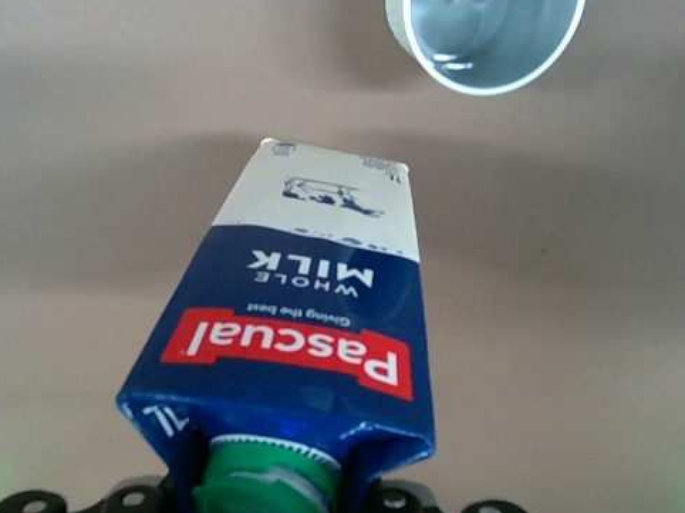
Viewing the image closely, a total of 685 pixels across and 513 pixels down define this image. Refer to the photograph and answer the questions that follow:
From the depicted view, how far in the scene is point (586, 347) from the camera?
45.0cm

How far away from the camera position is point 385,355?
0.125 metres

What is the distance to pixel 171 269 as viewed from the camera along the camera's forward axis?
0.405 m

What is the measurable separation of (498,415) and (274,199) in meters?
0.367

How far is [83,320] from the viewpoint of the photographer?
0.421 metres

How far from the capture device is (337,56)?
346mm

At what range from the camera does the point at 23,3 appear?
32.4 cm

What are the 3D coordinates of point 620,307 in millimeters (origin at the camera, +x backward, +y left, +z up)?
(-435, -216, -40)

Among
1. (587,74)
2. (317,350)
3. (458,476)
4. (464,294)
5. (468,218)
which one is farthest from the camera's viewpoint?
(458,476)

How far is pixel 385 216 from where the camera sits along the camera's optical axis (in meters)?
0.186

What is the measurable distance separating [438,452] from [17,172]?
1.337ft

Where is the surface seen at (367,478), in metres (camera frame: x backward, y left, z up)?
(-0.114, -0.005, -0.046)

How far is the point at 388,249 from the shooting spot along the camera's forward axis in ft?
0.550

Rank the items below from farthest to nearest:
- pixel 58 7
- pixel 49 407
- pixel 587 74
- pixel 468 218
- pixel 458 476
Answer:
pixel 458 476, pixel 49 407, pixel 468 218, pixel 587 74, pixel 58 7

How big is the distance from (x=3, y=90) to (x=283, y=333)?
0.325 meters

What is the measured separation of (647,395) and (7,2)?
1.824ft

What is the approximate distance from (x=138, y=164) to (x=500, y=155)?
246mm

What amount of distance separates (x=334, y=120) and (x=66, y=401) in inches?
12.88

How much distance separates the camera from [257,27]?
337mm

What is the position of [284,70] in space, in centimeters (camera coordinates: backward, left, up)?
(-34.8, 3.7, 11.8)

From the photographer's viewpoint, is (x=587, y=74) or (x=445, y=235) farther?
(x=445, y=235)

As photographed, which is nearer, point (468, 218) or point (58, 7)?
point (58, 7)
